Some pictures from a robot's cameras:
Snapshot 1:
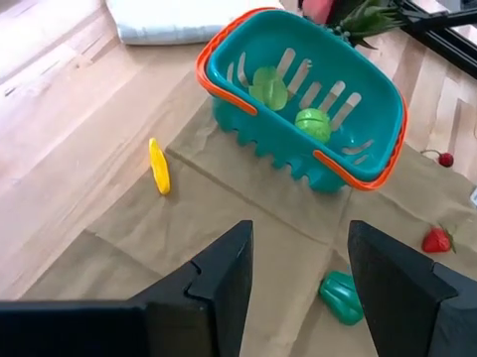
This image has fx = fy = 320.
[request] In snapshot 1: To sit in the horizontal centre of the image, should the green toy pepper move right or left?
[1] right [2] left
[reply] 2
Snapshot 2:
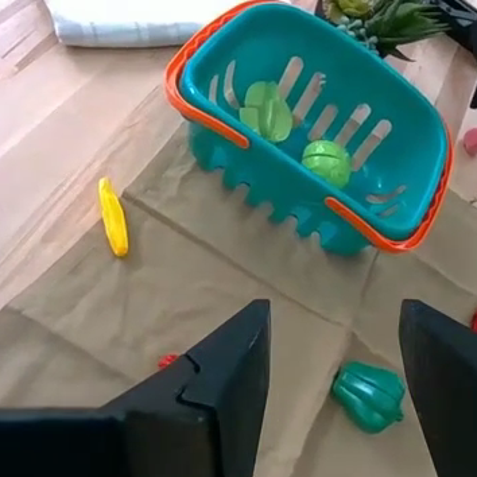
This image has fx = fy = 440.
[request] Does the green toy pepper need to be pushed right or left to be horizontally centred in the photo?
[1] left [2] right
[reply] 1
